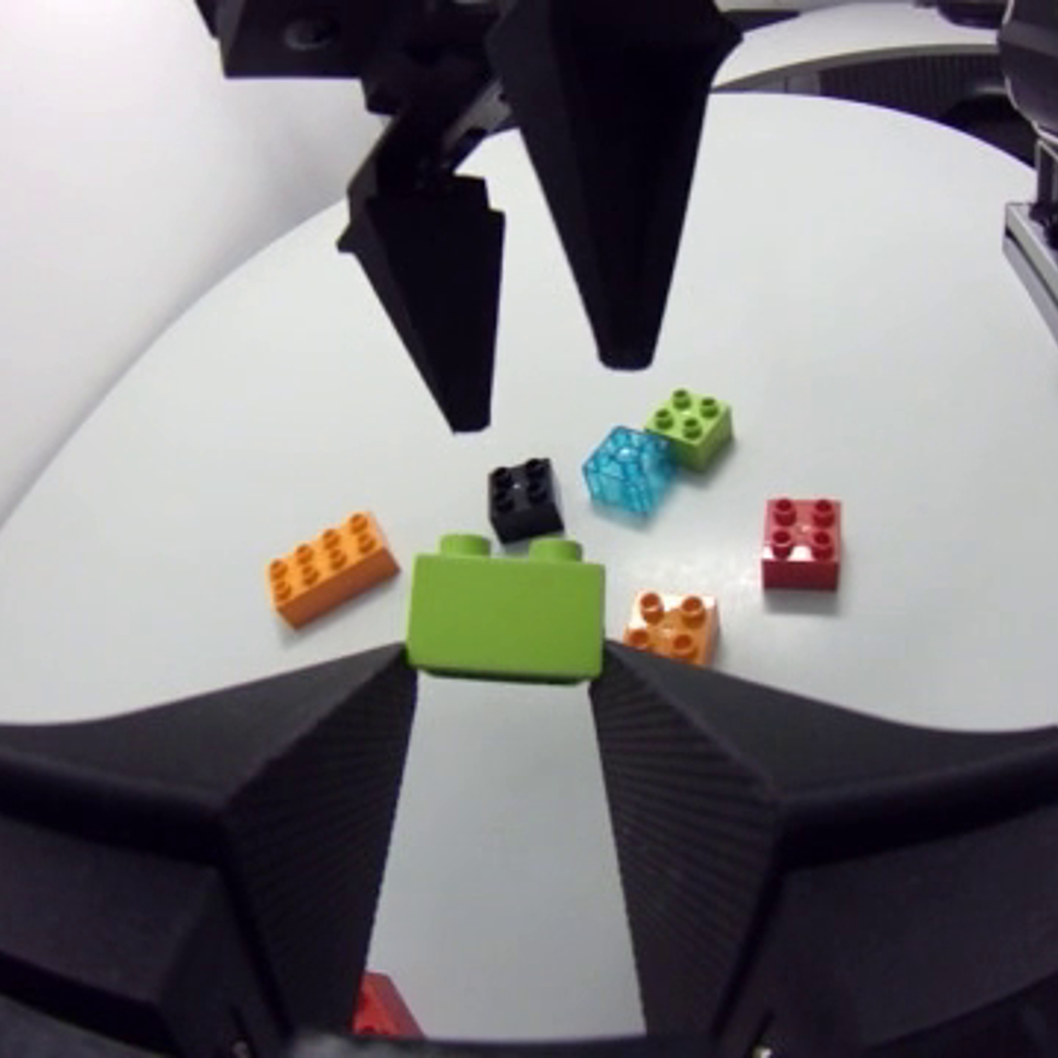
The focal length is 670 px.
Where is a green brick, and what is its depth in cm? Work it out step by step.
Pixel: (506, 612)
Endpoints: (407, 608), (603, 608)
Size in pixels = 603 − 407 = 196 px
True size ≈ 3.2 cm
Distance from the camera = focal length × true size / size in pixels = 670 × 3.2 / 196 = 10.9 cm
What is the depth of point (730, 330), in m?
0.375
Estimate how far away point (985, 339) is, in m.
0.296
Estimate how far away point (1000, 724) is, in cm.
17.2
